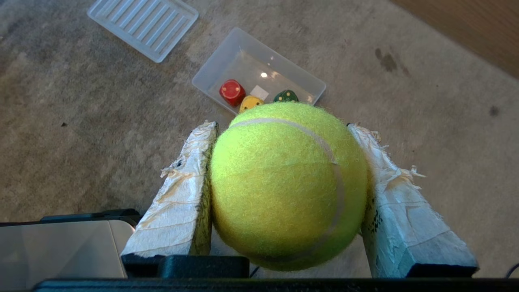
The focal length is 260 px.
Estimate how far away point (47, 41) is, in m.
0.727
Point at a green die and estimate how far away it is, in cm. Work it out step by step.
Position in the image: (287, 93)
Edges: (275, 95), (296, 95)
Span in pixels = 296 - 275 = 21 px
True span ≈ 4.9 cm
Distance = focal length · true span / span in pixels = 260 · 4.9 / 21 = 60.7 cm
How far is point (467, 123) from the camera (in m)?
0.645
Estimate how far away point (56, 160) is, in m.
0.666
